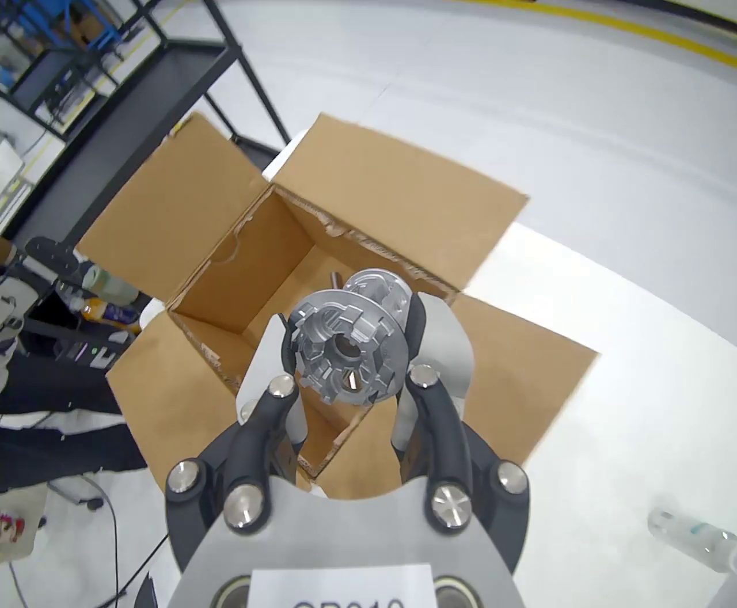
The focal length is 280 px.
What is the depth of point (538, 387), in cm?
20.1
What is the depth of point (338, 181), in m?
0.35
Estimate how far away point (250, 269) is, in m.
0.45
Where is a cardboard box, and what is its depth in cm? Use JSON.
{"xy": [231, 247], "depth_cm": 40.0}
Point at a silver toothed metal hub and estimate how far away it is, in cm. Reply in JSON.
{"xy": [352, 370], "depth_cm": 11.1}
